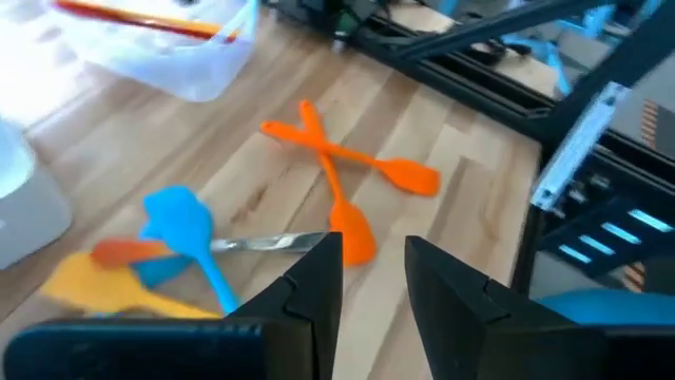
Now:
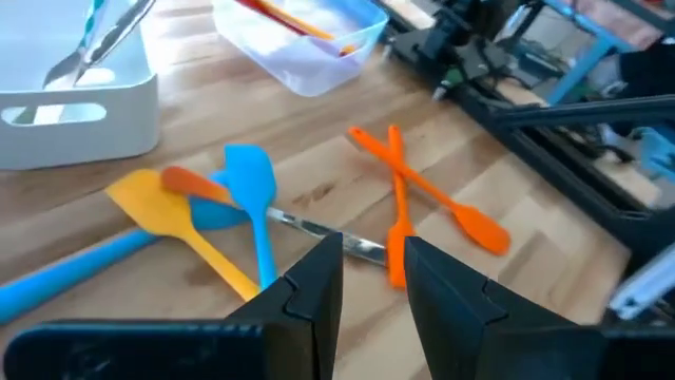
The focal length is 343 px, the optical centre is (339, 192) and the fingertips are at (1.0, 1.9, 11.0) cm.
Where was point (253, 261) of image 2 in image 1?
[213, 299]
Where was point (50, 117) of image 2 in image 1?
out of view
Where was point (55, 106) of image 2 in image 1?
out of view
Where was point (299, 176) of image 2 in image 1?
[228, 193]
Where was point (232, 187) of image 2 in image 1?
[166, 238]
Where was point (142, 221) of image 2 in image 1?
[95, 305]
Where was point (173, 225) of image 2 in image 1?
[126, 297]
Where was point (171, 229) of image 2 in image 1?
[126, 302]
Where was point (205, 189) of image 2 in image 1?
[140, 252]
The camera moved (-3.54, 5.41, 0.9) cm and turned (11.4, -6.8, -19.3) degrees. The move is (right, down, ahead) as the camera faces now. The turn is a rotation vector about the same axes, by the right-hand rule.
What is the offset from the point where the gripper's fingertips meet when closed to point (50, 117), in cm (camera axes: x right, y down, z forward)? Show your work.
Same point in image 1: out of view, so can't triangulate
Depth: about 24.3 cm
Right of the camera: about -20.8 cm
Down from the camera: about -5.4 cm
Offset = (right, down, depth) - fingertips = (-20.8, -5.4, 24.3) - (1.0, 1.9, 11.0) = (-21.8, -7.3, 13.3) cm
Between the fingers? no
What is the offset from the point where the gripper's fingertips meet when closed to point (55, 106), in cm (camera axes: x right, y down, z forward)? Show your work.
Same point in image 1: out of view, so can't triangulate
Depth: about 23.7 cm
Right of the camera: about -20.0 cm
Down from the camera: about -6.1 cm
Offset = (right, down, depth) - fingertips = (-20.0, -6.1, 23.7) - (1.0, 1.9, 11.0) = (-21.0, -8.0, 12.7) cm
Between the fingers? no
